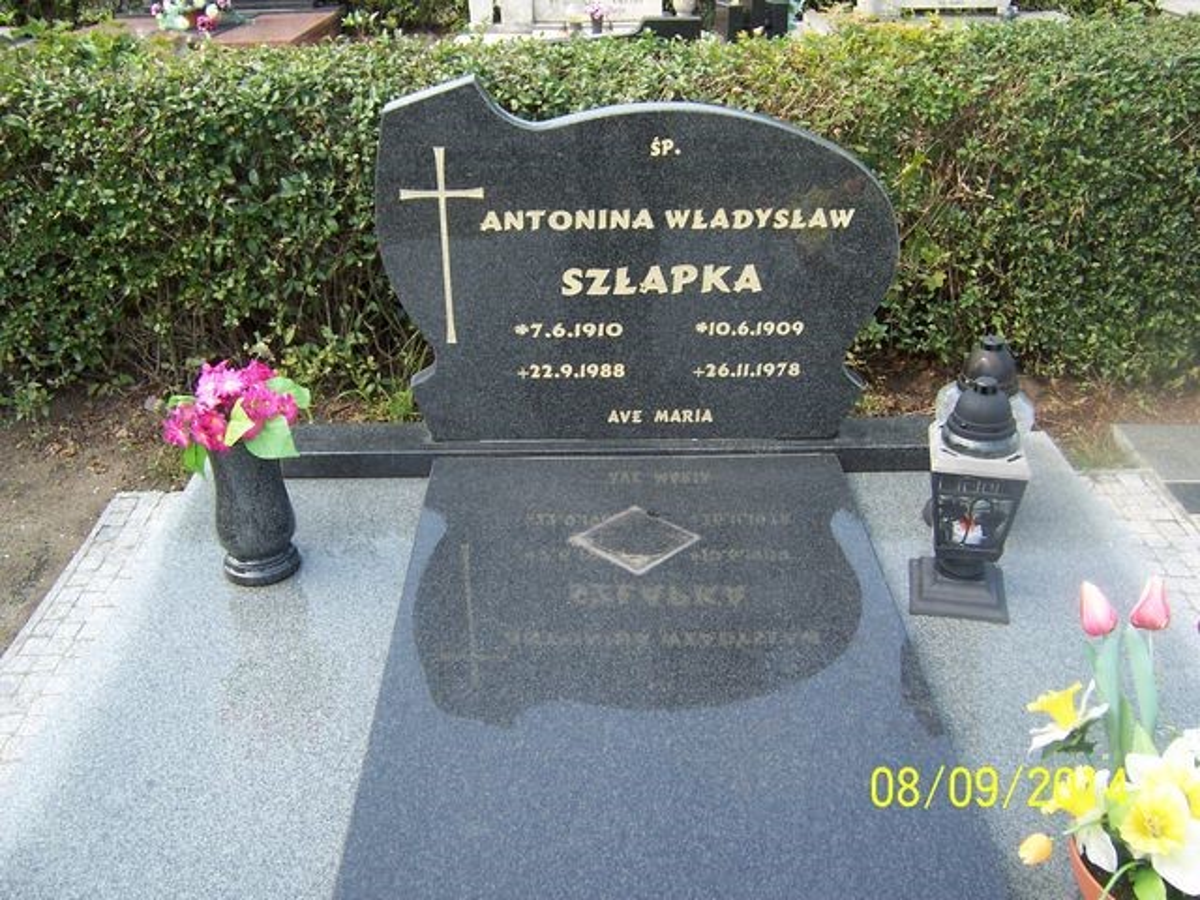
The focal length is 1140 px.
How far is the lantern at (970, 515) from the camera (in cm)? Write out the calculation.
Edge pixels: (990, 376), (954, 618)
Real size ≈ 38.3 cm
Apparent size = sqrt((990 - 954)^2 + (618 - 376)^2) = 245 px
Distance from the camera = focal length * real size / apparent size = 1140 * 38.3 / 245 = 178.2 cm
